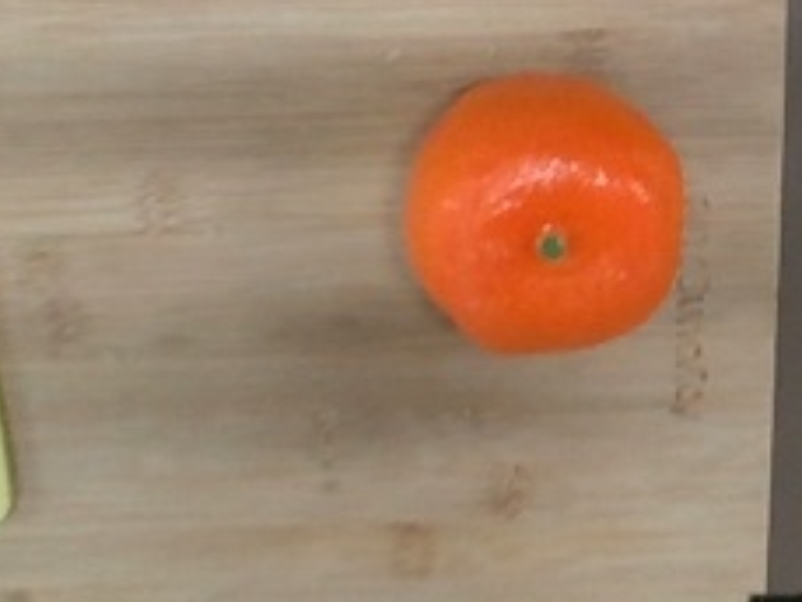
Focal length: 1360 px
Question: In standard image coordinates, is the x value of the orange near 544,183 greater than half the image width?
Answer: yes

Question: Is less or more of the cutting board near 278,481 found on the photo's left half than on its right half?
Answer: more

